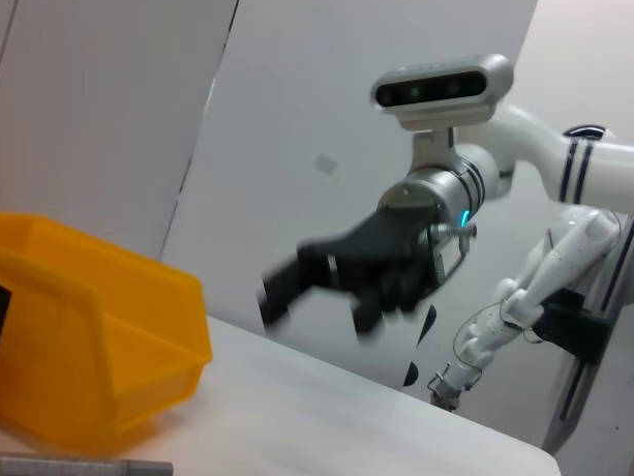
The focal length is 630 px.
Tell me the distance between the camera and the surface at 531,57.
Answer:
2415 millimeters
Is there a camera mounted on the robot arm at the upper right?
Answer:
Yes, there is.
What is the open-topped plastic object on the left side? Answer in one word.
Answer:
Bin
Find out if the spot at 106,329 is farther than 600 millimeters from the camera
Yes or no?
Answer:
no
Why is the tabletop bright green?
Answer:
It isn't green; it's white.
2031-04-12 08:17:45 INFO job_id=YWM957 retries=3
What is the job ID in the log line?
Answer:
YWM957
